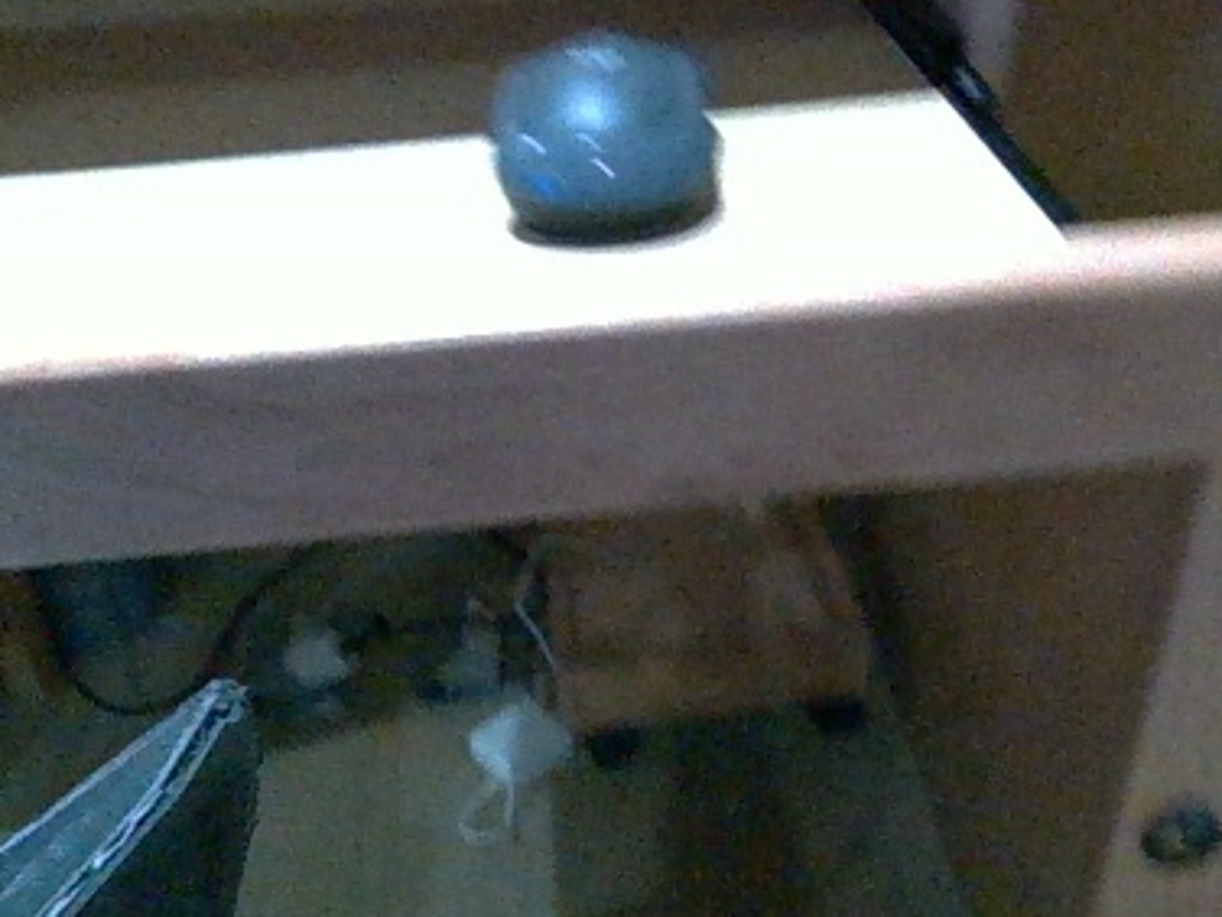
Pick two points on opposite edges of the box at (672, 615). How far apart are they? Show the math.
Real size ~ 25.7 cm
Opposite edges: (549, 633), (858, 589)
Size in the image = sqrt((858 - 549)**2 + (633 - 589)**2) = 312 px
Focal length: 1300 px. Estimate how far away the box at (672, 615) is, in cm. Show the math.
Depth = focal length * real size / size in the image = 1300 * 25.7 / 312 = 107.1 cm
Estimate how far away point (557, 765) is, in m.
1.032
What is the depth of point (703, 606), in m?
1.076
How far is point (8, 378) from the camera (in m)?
0.239
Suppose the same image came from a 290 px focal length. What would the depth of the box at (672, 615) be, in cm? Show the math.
Depth = focal length * real size / size in the image = 290 * 25.7 / 312 = 23.9 cm
